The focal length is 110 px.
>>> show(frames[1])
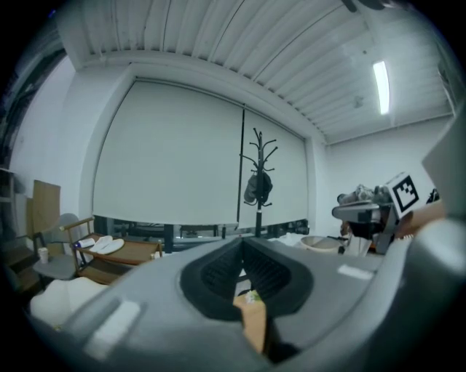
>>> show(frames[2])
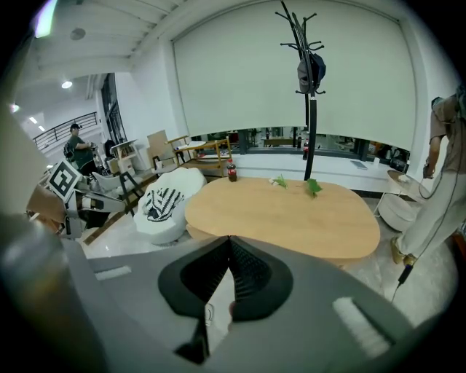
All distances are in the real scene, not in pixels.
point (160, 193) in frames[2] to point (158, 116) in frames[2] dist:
1.48 meters
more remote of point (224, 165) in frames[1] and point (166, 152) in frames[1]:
point (224, 165) in frames[1]
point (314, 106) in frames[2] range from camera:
0.56 meters
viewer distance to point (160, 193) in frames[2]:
0.92 meters
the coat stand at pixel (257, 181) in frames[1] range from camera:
0.97 meters
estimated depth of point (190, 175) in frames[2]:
1.13 meters
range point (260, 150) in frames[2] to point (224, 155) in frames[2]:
0.55 meters
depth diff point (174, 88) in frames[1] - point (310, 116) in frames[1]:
-0.87 meters
